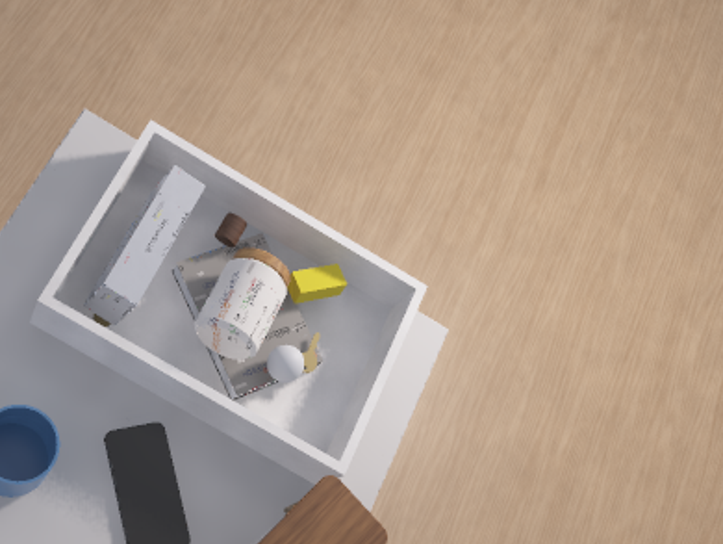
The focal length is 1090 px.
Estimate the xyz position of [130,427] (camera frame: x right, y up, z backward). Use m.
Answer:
(-0.254, -0.172, -1.180)

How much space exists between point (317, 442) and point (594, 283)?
128.6 cm

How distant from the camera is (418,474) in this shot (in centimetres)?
208.8

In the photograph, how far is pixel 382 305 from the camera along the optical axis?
1366 mm

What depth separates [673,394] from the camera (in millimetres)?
2391

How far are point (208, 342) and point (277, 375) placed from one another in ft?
0.28

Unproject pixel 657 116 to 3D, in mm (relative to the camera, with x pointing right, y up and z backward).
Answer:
(693, 365, -2664)

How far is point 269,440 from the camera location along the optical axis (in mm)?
1191

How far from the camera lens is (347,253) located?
4.271 feet

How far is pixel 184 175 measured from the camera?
4.013 ft

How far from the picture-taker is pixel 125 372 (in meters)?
1.19

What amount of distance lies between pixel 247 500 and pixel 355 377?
20.4 cm

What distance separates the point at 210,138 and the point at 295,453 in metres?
1.11

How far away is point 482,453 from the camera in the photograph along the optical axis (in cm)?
215.9
